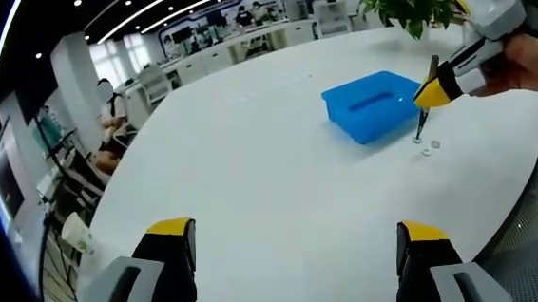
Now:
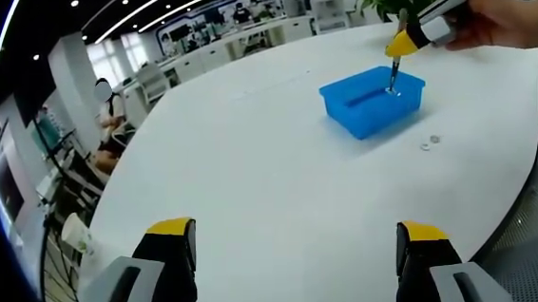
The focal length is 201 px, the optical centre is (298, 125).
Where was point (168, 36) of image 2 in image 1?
[171, 38]
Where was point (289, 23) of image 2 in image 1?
[291, 26]
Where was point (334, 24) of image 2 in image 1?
[336, 28]
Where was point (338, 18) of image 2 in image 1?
[341, 22]
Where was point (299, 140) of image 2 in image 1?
[301, 144]
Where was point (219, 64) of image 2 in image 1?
[221, 66]
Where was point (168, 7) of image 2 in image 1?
[171, 9]
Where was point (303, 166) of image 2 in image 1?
[305, 170]
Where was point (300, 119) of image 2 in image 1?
[302, 123]
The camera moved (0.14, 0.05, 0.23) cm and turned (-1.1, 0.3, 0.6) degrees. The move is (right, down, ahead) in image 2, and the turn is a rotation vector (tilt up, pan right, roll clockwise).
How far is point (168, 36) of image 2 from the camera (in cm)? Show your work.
Match in image 1: (171, 38)
Lens distortion: too large to triangulate
Depth ≈ 423.3 cm
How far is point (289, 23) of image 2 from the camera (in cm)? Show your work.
Match in image 1: (291, 26)
Lens distortion: too large to triangulate
Depth ≈ 246.1 cm
